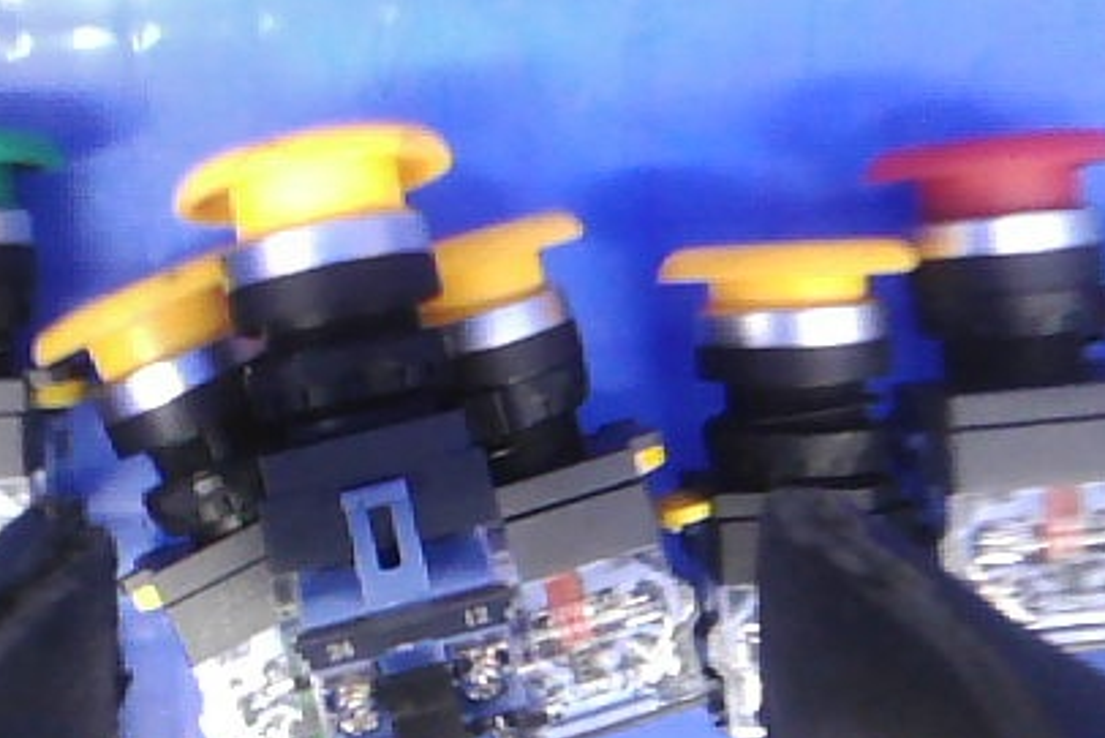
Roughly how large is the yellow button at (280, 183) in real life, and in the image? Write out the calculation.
True size ~ 3.7 cm
Edge pixels: (175, 204), (450, 150)
Apparent size = sqrt((450 - 175)**2 + (204 - 150)**2) = 280 px
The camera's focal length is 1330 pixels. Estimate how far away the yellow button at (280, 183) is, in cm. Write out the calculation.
Distance from the camera = focal length * true size / apparent size = 1330 * 3.7 / 280 = 17.6 cm
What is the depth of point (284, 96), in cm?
22.8
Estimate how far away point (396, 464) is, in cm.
16.4
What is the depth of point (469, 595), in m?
0.161
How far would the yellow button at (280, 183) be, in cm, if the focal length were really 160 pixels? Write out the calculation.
Distance from the camera = focal length * true size / apparent size = 160 * 3.7 / 280 = 2.1 cm
